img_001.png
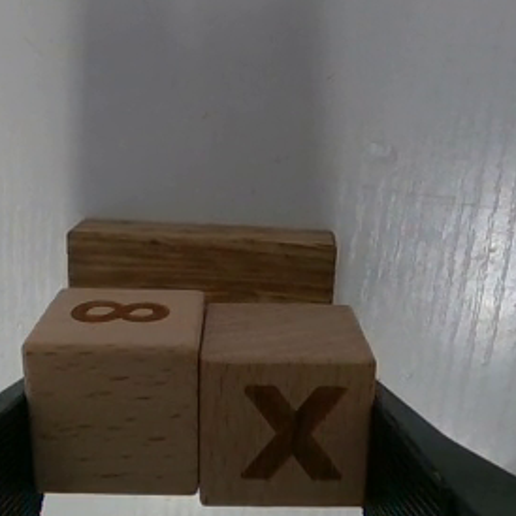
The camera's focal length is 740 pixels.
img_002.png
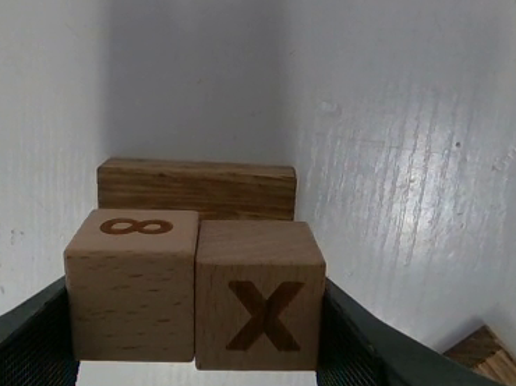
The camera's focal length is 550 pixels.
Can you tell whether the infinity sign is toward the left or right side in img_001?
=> Left.
